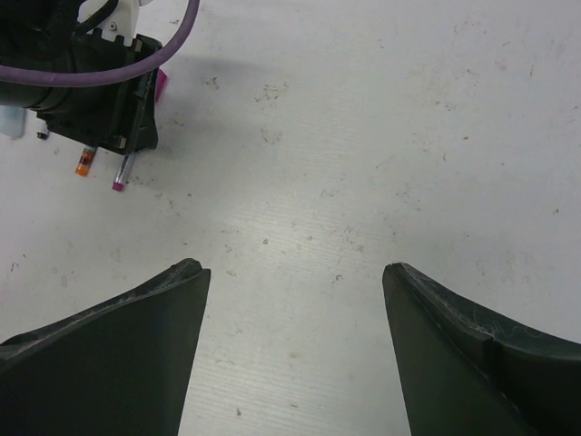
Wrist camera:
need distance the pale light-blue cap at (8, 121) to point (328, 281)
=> approximately 39.0 centimeters
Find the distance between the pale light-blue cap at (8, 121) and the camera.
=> approximately 43.8 centimeters
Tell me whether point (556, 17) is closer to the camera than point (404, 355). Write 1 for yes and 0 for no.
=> 0
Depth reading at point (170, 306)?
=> approximately 11.0 centimeters
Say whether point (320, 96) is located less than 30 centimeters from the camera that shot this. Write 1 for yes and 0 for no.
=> 0
